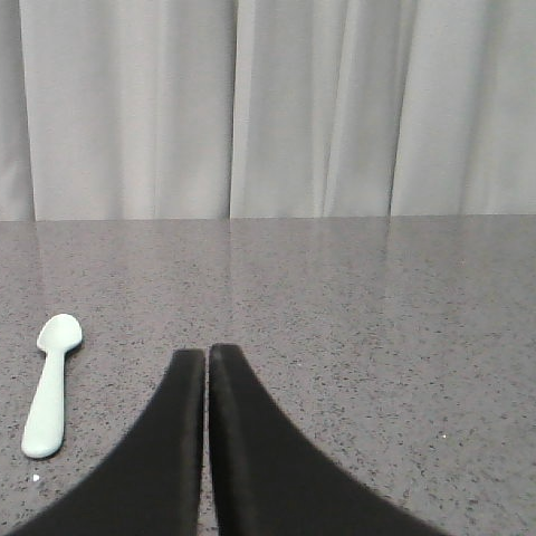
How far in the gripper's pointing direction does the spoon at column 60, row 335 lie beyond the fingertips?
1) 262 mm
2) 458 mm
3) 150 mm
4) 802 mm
1) 262 mm
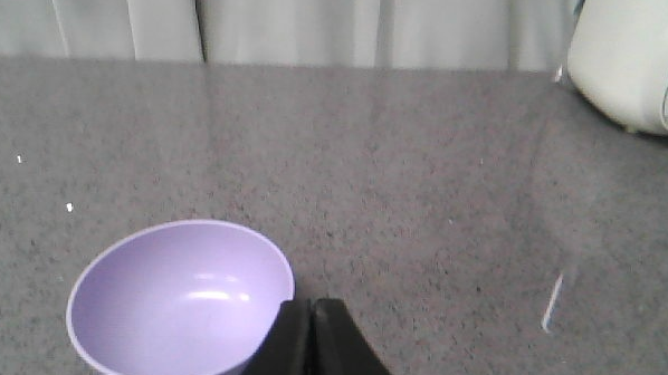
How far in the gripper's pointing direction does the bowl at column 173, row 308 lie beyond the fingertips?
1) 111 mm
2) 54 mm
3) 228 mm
3) 228 mm
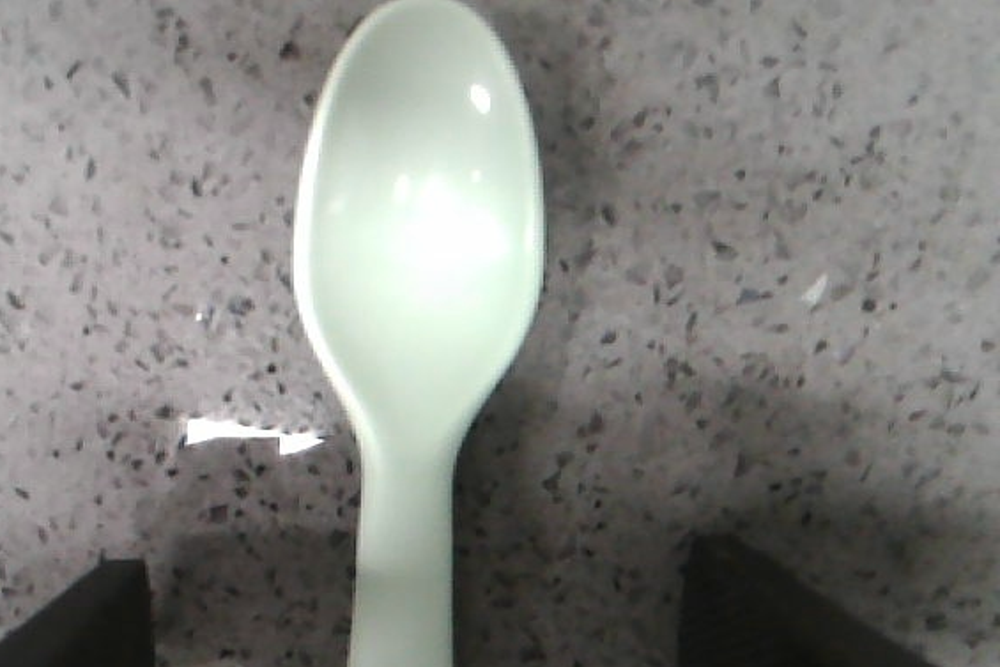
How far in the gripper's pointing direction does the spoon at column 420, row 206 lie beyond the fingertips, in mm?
12 mm
